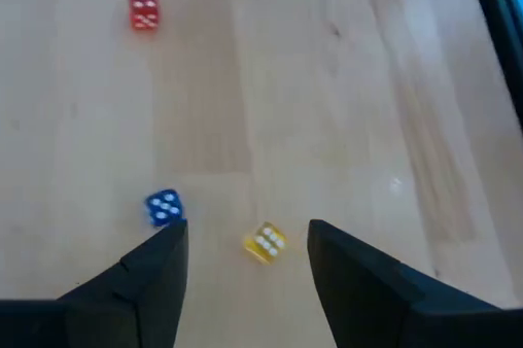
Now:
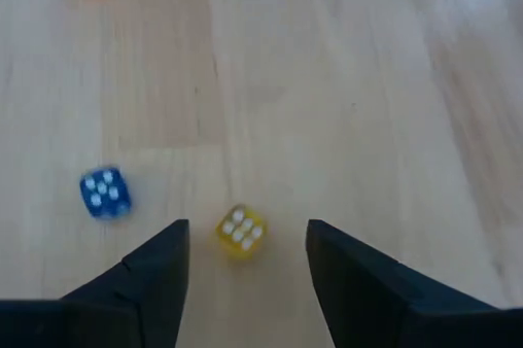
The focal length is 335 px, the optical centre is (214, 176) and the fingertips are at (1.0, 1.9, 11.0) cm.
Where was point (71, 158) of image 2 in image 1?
[130, 178]
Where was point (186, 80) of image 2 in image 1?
[220, 120]
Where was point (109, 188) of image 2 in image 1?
[172, 206]
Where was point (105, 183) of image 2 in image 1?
[167, 201]
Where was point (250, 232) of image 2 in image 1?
[275, 243]
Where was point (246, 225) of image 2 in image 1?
[272, 238]
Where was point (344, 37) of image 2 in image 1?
[340, 92]
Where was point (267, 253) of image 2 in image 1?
[283, 259]
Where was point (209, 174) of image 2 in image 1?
[239, 196]
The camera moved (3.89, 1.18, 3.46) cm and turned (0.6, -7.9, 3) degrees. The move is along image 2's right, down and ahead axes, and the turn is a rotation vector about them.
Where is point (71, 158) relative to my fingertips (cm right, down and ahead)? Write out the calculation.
Match in image 1: (130, 178)
Lens distortion: small
Without the rotation = (130, 178) rotated by (-0.6, 7.9, -3) degrees = (178, 185)
Shift in x = 178 − 71 = 107 px
Pixels from centre = 178 − 214 = -36 px
Depth = (focal length × move right − pixels from centre × move ahead) / shift = (335 × 3.89 − (-36) × 3.46) / 107 = (1303.15 − (-124.56)) / 107 = 1427.71 / 107 = 13.3 cm
Right of the camera = (x − centre x) × depth / focal length = (71 − 214) × 13.3 / 335 = -5.7 cm
Down from the camera = (y − centre y) × depth / focal length = (158 − 176) × 13.3 / 335 = -0.7 cm
From the fingertips = (right, down, depth) − fingertips = (-5.7, -0.7, 13.3) − (1.0, 1.9, 11.0) = (-6.7, -2.6, 2.3) cm
Between the fingers? no
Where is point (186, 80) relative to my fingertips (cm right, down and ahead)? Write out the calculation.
Match in image 1: (220, 120)
Lens distortion: small
Without the rotation = (220, 120) rotated by (-0.6, 7.9, -3) degrees = (264, 122)
Shift in x = 264 − 186 = 78 px
Pixels from centre = 264 − 214 = 50 px
Depth = (focal length × move right − pixels from centre × move ahead) / shift = (335 × 3.89 − 50 × 3.46) / 78 = (1303.15 − 173) / 78 = 1130.15 / 78 = 14.5 cm
Right of the camera = (x − centre x) × depth / focal length = (186 − 214) × 14.5 / 335 = -1.2 cm
Down from the camera = (y − centre y) × depth / focal length = (80 − 176) × 14.5 / 335 = -4.2 cm
From the fingertips = (right, down, depth) − fingertips = (-1.2, -4.2, 14.5) − (1.0, 1.9, 11.0) = (-2.2, -6.1, 3.5) cm
Between the fingers? no
